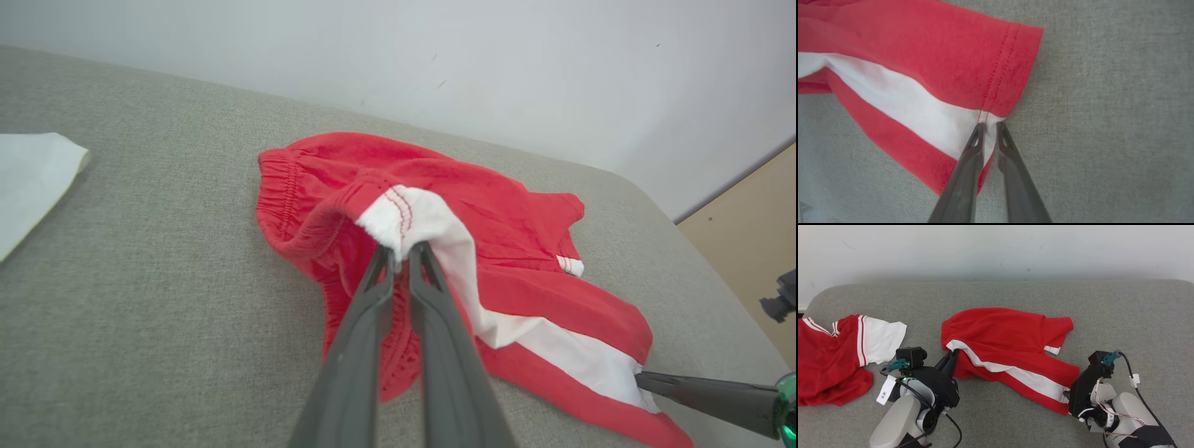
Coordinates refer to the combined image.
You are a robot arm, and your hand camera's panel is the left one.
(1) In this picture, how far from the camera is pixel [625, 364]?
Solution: Approx. 8.4 inches
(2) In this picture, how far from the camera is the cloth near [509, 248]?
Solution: Approx. 9.6 inches
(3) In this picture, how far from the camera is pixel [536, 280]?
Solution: Approx. 8.6 inches
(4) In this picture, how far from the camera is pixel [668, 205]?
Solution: Approx. 41.6 inches
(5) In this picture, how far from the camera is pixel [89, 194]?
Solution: Approx. 6.1 inches
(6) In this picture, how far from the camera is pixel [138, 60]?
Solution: Approx. 14.6 inches
